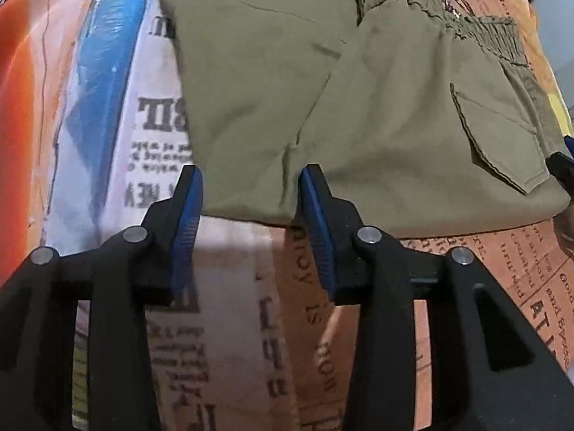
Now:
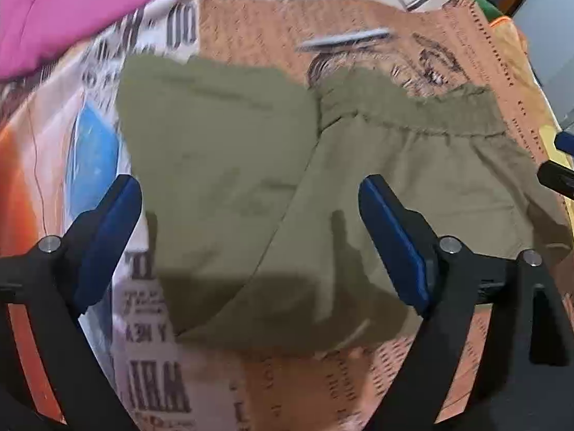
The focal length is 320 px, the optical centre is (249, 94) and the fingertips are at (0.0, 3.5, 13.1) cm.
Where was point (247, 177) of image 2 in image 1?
[290, 37]
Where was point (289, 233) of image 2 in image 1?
[335, 94]
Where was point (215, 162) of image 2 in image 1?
[255, 20]
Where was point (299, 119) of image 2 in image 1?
[340, 2]
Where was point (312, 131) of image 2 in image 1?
[353, 13]
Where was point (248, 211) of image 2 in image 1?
[289, 71]
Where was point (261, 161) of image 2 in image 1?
[304, 26]
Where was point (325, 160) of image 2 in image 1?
[371, 33]
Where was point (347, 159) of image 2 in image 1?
[393, 37]
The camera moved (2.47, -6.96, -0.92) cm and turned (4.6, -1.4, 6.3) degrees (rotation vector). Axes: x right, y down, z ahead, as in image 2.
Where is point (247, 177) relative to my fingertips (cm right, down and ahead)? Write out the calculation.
Match in image 1: (290, 37)
Lens distortion: small
Corrected for the turn = (290, 37) rotated by (-4.6, 1.4, -6.3) degrees = (292, 58)
Shift in y = 58 - 177 = -119 px
Pixels from centre = 58 - 94 = -36 px
Depth = (focal length * move down - pixels from centre * move ahead) / shift = (320 * (-6.96) - (-36) * (-0.92)) / (-119) = (-2227.2 - 33.12) / (-119) = -2260.32 / (-119) = 19.0 cm
Right of the camera ≈ -0.1 cm
Down from the camera ≈ 5.1 cm
From the fingertips = (right, down, depth) - fingertips = (-0.1, 5.1, 19.0) - (0.0, 3.5, 13.1) = (-0.1, 1.6, 5.9) cm
Between the fingers? no
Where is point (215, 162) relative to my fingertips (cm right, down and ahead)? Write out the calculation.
Match in image 1: (255, 20)
Lens distortion: small
Corrected for the turn = (255, 20) rotated by (-4.6, 1.4, -6.3) degrees = (256, 46)
Shift in y = 46 - 162 = -116 px
Pixels from centre = 46 - 94 = -48 px
Depth = (focal length * move down - pixels from centre * move ahead) / shift = (320 * (-6.96) - (-48) * (-0.92)) / (-116) = (-2227.2 - 44.16) / (-116) = -2271.36 / (-116) = 19.6 cm
Right of the camera ≈ -2.2 cm
Down from the camera ≈ 4.3 cm
From the fingertips = (right, down, depth) - fingertips = (-2.2, 4.3, 19.6) - (0.0, 3.5, 13.1) = (-2.2, 0.8, 6.5) cm
Between the fingers? no
